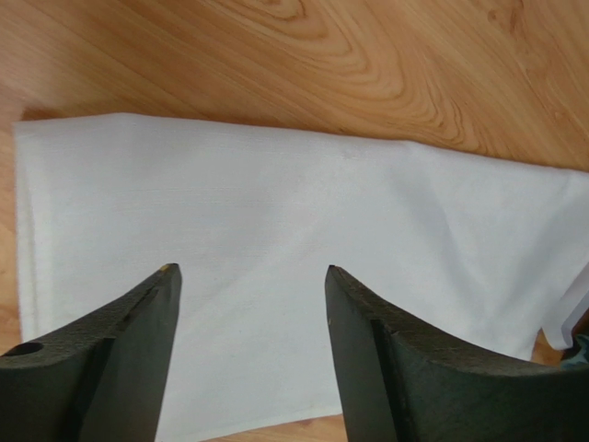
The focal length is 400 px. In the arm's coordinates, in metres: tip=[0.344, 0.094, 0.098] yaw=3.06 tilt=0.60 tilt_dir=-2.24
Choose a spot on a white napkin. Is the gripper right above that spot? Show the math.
White napkin: pixel (468, 234)
Where the gripper would land: (196, 197)
Offset right in the picture ~ 0.229 m
Offset up in the picture ~ -0.056 m
Picture right, in the arm's axes = (cos(yaw), sin(yaw)) = (cos(3.06), sin(3.06)) = (-0.997, 0.082)
Picture up, in the arm's axes = (-sin(yaw), cos(yaw)) = (-0.082, -0.997)
Move = offset right * picture right + offset up * picture up = 0.229 * (-0.997, 0.082) + (-0.056) * (-0.082, -0.997) = (-0.224, 0.075) m
Target = tip + move = (0.344, 0.094) + (-0.224, 0.075) = (0.120, 0.169) m
Distance to move = sqrt((-0.224)**2 + 0.075**2) = 0.236 m
Lined up (within 0.02 m)? 0.236 >= 0.02, so no
